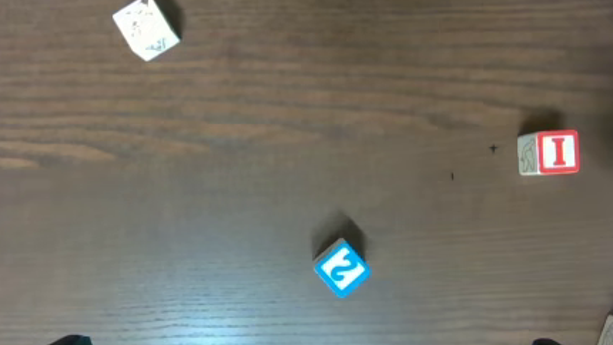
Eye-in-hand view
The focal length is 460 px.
The camera depth at the surface at (74, 211) is 0.351 m.
The photo places the surface at (237, 198) at a depth of 0.353 m.
The photo places the surface at (231, 29) at a depth of 0.356 m.
From the surface at (529, 341) to the surface at (56, 263) it is 0.372 m.
The surface at (36, 297) is at a depth of 0.348 m.
